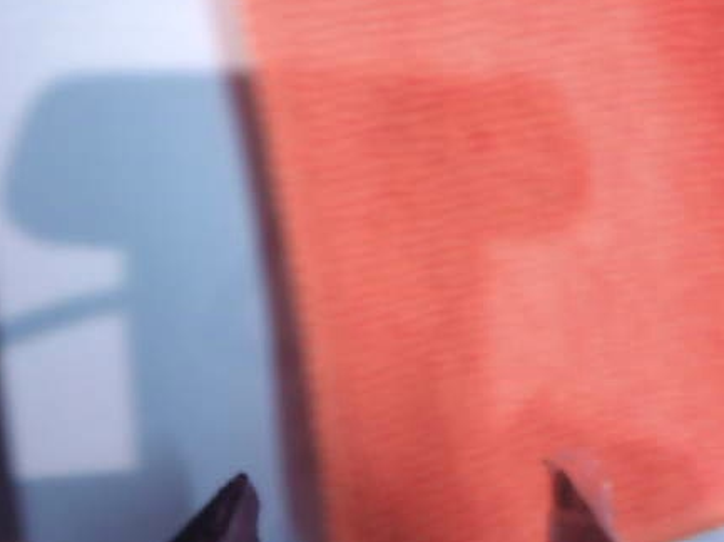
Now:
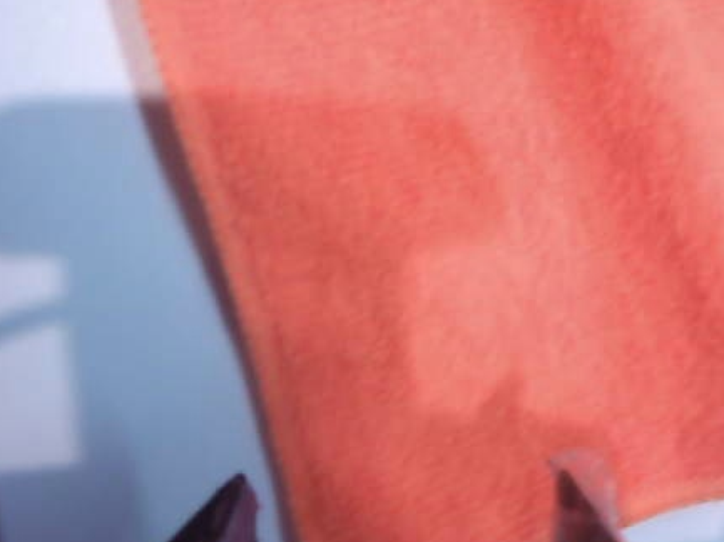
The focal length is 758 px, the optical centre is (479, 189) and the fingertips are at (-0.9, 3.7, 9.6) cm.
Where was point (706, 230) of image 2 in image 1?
out of view
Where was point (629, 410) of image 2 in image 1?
[704, 410]
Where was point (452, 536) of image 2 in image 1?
[495, 540]
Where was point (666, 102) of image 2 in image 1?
out of view
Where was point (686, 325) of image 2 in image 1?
out of view
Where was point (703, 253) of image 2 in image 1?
out of view
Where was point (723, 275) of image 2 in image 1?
out of view
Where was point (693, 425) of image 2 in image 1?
out of view
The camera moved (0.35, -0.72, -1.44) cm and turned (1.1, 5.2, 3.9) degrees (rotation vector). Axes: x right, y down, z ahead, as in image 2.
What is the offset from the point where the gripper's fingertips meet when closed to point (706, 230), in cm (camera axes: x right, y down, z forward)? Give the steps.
In image 1: out of view, so can't triangulate
Depth by eye ≈ 14.1 cm
Right of the camera = (x − centre x) × depth / focal length = (706 − 479) × 14.1 / 758 = 4.2 cm
Down from the camera = (y − centre y) × depth / focal length = (230 − 189) × 14.1 / 758 = 0.8 cm
From the fingertips = (right, down, depth) − fingertips = (4.2, 0.8, 14.1) − (-0.9, 3.7, 9.6) = (5.1, -2.9, 4.5) cm
Between the fingers? no
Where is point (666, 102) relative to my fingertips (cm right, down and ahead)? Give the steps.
In image 1: out of view, so can't triangulate
Depth by eye ≈ 13.7 cm
Right of the camera = (x − centre x) × depth / focal length = (666 − 479) × 13.7 / 758 = 3.4 cm
Down from the camera = (y − centre y) × depth / focal length = (102 − 189) × 13.7 / 758 = -1.6 cm
From the fingertips = (right, down, depth) − fingertips = (3.4, -1.6, 13.7) − (-0.9, 3.7, 9.6) = (4.3, -5.3, 4.1) cm
Between the fingers? no
